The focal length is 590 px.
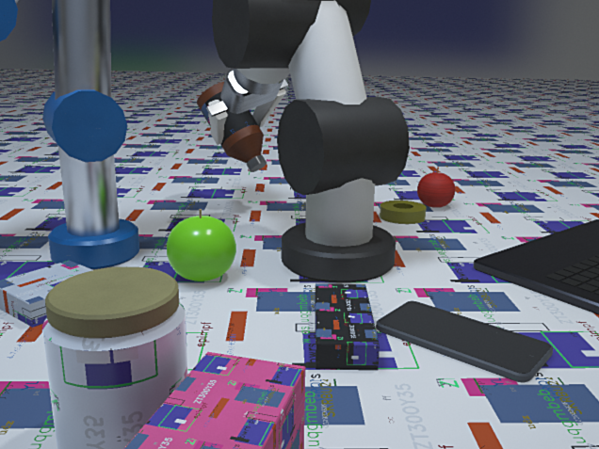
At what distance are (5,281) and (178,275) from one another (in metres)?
0.178

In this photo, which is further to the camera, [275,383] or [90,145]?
[90,145]

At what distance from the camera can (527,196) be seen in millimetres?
1071

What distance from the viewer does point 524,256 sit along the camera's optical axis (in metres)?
0.729

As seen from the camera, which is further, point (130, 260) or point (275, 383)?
point (130, 260)

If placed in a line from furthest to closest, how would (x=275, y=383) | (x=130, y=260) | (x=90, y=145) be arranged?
(x=130, y=260) > (x=90, y=145) > (x=275, y=383)

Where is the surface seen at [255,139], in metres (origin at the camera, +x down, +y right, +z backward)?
(-0.132, -0.068, -0.924)

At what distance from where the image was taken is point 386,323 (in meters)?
0.559

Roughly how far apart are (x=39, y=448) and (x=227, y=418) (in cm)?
16.3

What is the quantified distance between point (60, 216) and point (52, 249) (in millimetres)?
217

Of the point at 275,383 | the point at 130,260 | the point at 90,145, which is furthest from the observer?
the point at 130,260

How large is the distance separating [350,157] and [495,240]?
0.997 ft

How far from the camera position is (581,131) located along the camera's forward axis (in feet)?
6.267

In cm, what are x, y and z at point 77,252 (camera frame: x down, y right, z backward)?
(3.3, -25.6, -69.1)

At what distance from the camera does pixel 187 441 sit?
0.298m

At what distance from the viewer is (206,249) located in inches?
24.99

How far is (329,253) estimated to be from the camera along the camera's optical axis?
0.664 metres

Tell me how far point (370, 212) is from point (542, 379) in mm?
282

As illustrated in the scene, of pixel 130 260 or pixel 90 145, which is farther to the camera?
pixel 130 260

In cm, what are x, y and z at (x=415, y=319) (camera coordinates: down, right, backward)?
(9.2, 11.2, -56.7)

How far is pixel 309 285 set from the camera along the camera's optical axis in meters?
0.664

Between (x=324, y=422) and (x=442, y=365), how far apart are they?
0.130m

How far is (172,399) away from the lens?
333mm
